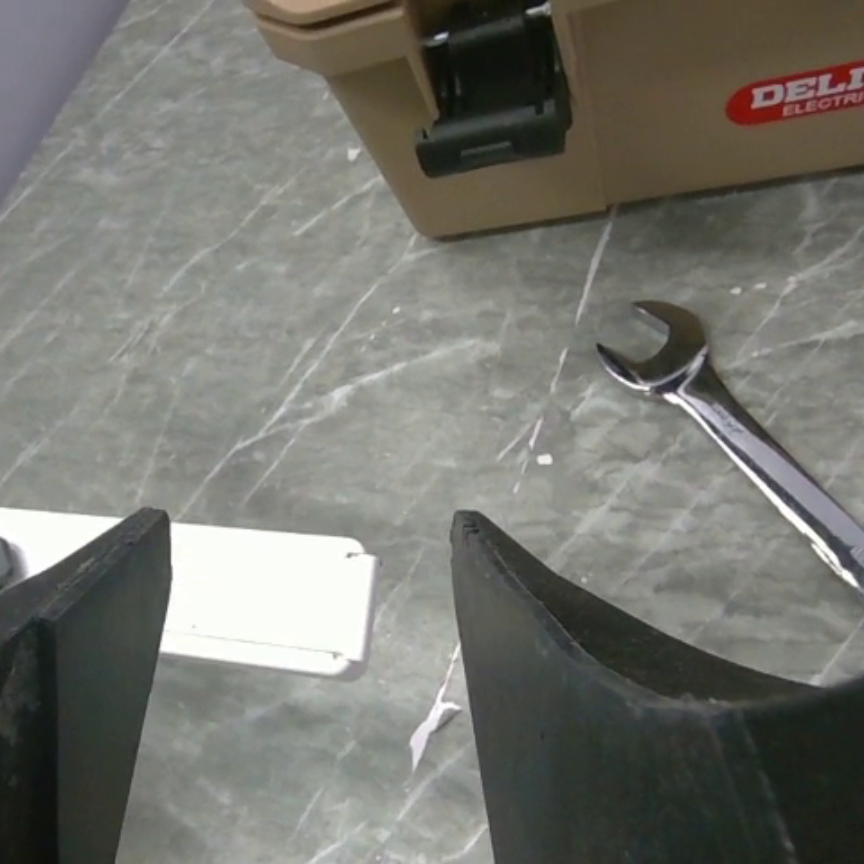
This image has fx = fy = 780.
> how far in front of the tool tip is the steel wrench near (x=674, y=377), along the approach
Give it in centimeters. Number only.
16.7
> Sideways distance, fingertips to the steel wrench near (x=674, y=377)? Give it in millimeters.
right: 160
